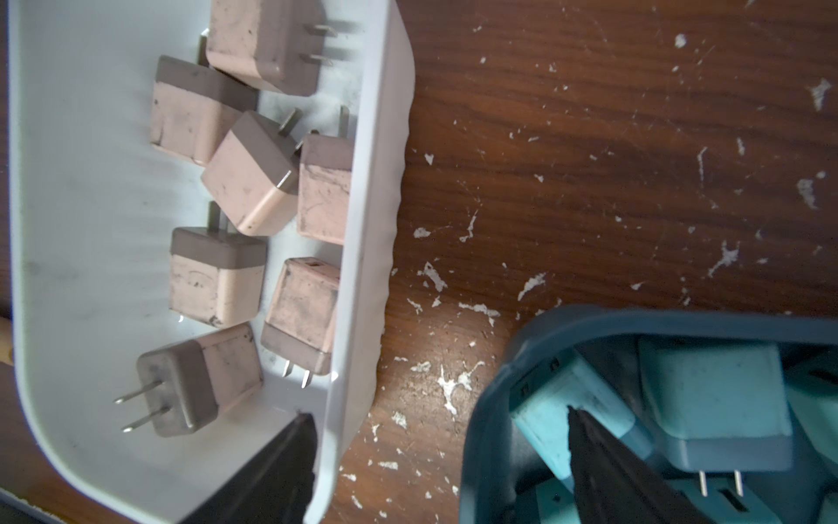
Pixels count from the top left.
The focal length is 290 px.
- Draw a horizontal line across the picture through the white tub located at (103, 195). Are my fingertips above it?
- No
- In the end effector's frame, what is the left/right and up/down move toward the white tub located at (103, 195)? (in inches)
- 6.8 inches left, then 1.9 inches up
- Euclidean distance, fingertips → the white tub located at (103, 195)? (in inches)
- Approximately 7.9 inches
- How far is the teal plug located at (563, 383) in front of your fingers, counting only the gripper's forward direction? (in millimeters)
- Approximately 28 millimeters
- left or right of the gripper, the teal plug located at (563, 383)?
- Right
